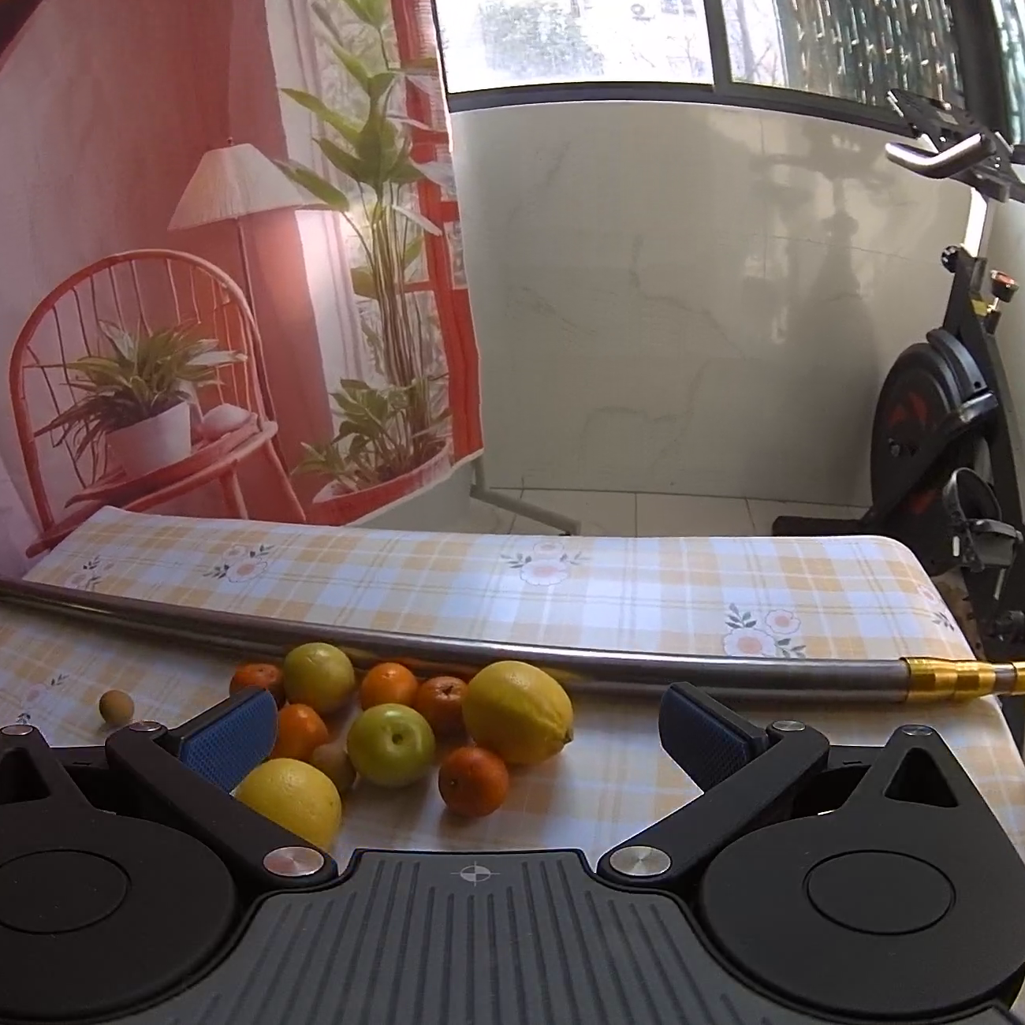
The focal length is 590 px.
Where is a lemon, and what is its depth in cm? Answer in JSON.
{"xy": [519, 713], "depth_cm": 29.6}
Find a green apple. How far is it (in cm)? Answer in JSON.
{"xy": [392, 738], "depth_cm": 29.7}
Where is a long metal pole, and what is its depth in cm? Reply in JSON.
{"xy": [887, 681], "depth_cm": 29.1}
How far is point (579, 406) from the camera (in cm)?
139.8
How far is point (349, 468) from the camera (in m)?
1.10
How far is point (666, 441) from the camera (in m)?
1.40
